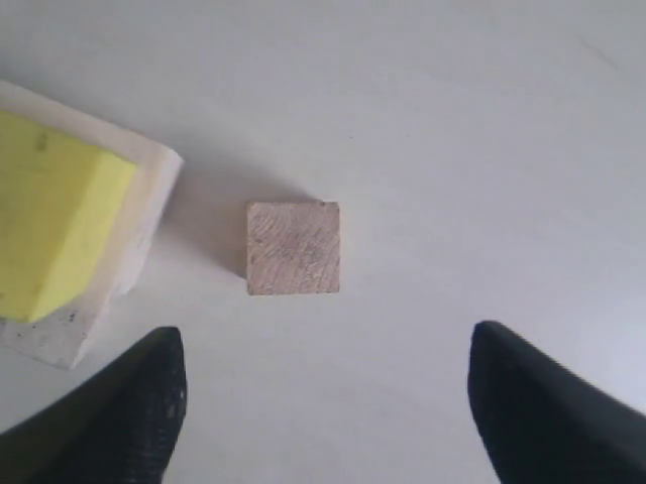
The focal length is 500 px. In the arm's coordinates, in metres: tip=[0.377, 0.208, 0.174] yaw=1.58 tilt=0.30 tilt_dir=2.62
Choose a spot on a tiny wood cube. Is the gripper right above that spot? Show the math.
Tiny wood cube: at (293, 237)
Spot straight below the gripper: (276, 259)
Error right in the image ~ 0.009 m
Error up in the image ~ 0.011 m
Image right, in the arm's axes = (cos(yaw), sin(yaw)) = (cos(1.58), sin(1.58)) = (-0.009, 1.000)
Image up, in the arm's axes = (-sin(yaw), cos(yaw)) = (-1.000, -0.009)
Move = error right * image right + error up * image up = 0.009 * (-0.009, 1.000) + 0.011 * (-1.000, -0.009) = (-0.011, 0.009) m
Target = tip + move = (0.377, 0.208) + (-0.011, 0.009) = (0.366, 0.217) m
Length of the move = sqrt((-0.011)**2 + 0.009**2) = 0.014 m
Lined up (within 0.02 m)? 0.014 < 0.02, so yes
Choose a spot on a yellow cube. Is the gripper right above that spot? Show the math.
Yellow cube: at (64, 186)
Spot straight below the gripper: (276, 259)
Error right in the image ~ -0.075 m
Error up in the image ~ 0.039 m
Image right, in the arm's axes = (cos(yaw), sin(yaw)) = (cos(1.58), sin(1.58)) = (-0.009, 1.000)
Image up, in the arm's axes = (-sin(yaw), cos(yaw)) = (-1.000, -0.009)
Move = error right * image right + error up * image up = -0.075 * (-0.009, 1.000) + 0.039 * (-1.000, -0.009) = (-0.038, -0.075) m
Target = tip + move = (0.377, 0.208) + (-0.038, -0.075) = (0.339, 0.133) m
Length of the move = sqrt((-0.038)**2 + (-0.075)**2) = 0.084 m
Lined up (within 0.02 m)? 0.084 >= 0.02, so no
